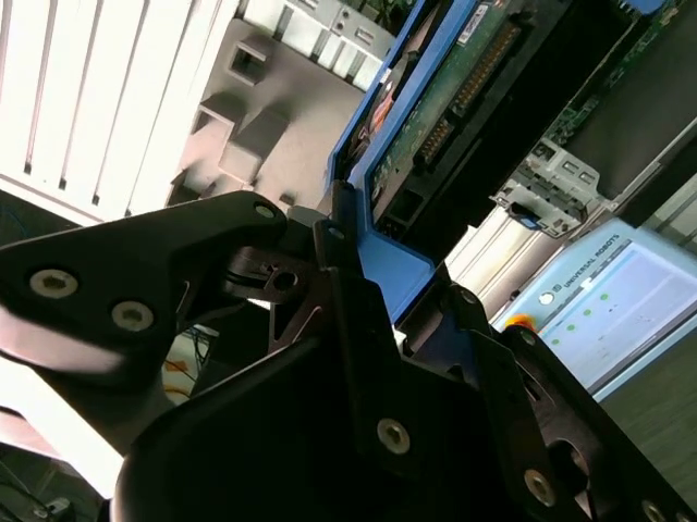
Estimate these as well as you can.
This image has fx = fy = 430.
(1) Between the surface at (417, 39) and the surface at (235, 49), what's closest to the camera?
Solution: The surface at (417, 39) is nearer the lens.
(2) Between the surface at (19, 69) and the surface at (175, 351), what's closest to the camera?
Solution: The surface at (19, 69) is nearer the lens.
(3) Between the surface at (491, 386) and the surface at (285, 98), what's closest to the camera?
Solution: The surface at (491, 386) is nearer the lens.
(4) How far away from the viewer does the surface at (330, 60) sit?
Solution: Roughly 42.2 centimetres from the viewpoint.
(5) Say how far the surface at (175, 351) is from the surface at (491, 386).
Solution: They're about 164.3 centimetres apart.
